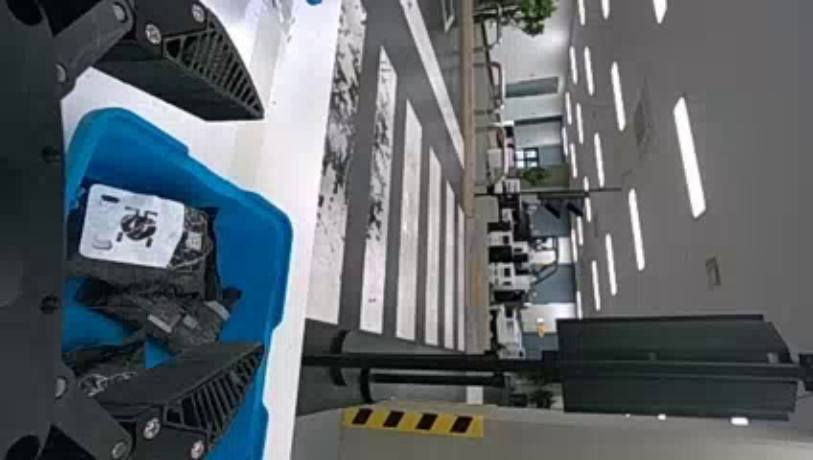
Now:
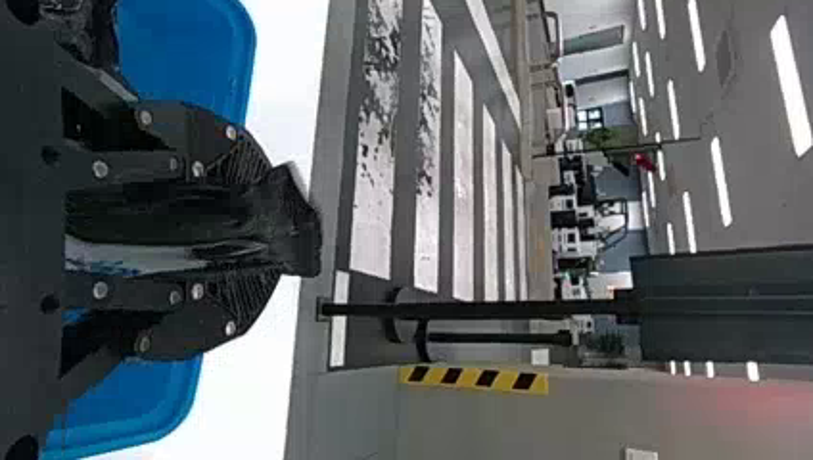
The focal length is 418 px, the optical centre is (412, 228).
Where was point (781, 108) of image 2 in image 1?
[683, 173]
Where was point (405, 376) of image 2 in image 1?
[349, 419]
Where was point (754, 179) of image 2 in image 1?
[663, 231]
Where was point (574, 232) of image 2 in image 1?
[509, 267]
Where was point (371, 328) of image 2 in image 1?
[316, 374]
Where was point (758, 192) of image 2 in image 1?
[666, 243]
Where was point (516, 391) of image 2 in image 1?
[454, 434]
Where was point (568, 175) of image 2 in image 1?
[506, 212]
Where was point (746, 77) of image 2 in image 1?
[657, 142]
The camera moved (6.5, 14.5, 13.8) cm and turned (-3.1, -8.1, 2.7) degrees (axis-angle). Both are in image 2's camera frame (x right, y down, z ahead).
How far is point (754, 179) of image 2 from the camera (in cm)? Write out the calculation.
In image 1: (663, 231)
Lens distortion: small
Corrected for the turn = (663, 231) rotated by (3.1, 8.1, -2.7) degrees = (751, 193)
Parallax in y = 193 − 179 = 14 px
Pixels from centre = 193 − 228 = -35 px
Depth = (focal length × move down − pixels from centre × move ahead) / parallax = (418 × 14.5 − (-35) × 13.8) / 14 = (6061 − (-483)) / 14 = 6544 / 14 = 467.4 cm
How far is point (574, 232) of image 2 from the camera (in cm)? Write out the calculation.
In image 1: (509, 267)
Lens distortion: small
Corrected for the turn = (509, 267) rotated by (3.1, 8.1, -2.7) degrees = (575, 239)
Parallax in y = 239 − 232 = 7 px, too small to triangulate
Estimated depth ≈ 909.2 cm
